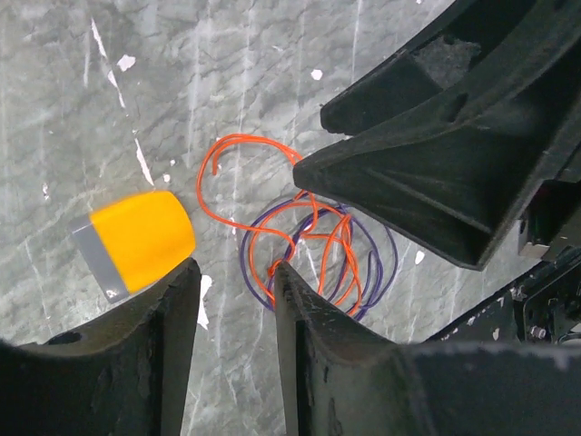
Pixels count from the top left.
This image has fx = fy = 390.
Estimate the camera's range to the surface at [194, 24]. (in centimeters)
20.1

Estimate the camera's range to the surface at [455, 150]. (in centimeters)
12.9

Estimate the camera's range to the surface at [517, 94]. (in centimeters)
9.8

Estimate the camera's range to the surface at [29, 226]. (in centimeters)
17.4

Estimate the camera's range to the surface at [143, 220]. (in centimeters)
18.2

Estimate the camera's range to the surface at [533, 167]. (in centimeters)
10.6

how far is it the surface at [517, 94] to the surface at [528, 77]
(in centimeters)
0.8

